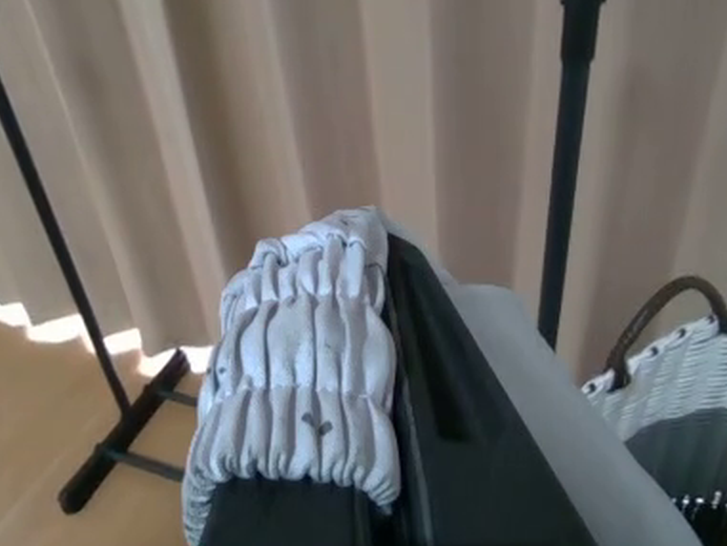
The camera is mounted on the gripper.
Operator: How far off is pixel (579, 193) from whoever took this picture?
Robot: Approximately 78 centimeters.
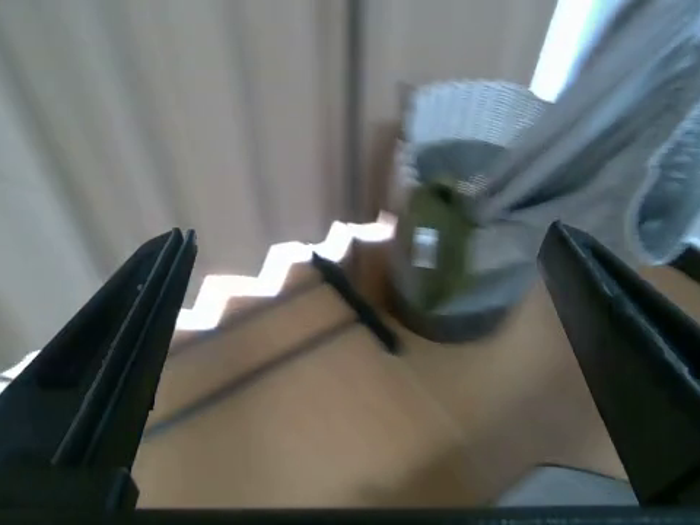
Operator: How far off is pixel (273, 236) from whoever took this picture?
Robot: Approximately 115 centimeters.
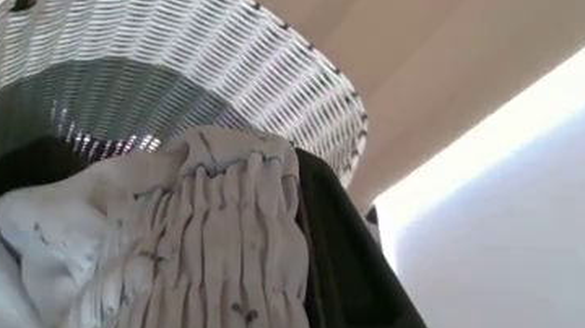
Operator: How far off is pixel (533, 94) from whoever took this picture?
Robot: Approximately 81 centimeters.
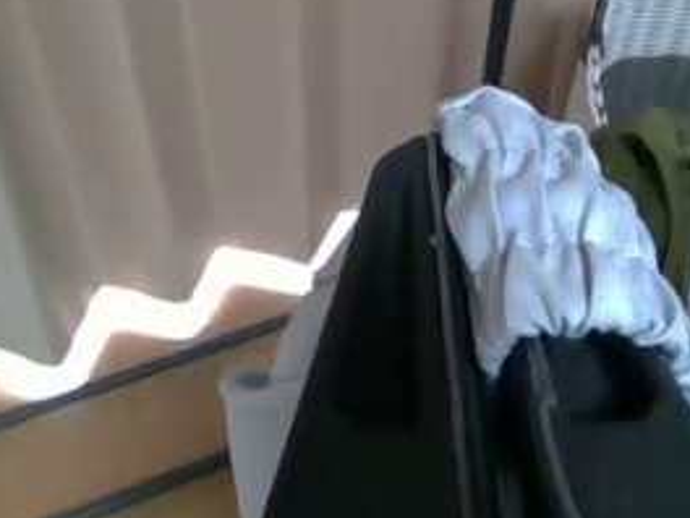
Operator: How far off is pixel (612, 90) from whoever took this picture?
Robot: Approximately 107 centimeters.
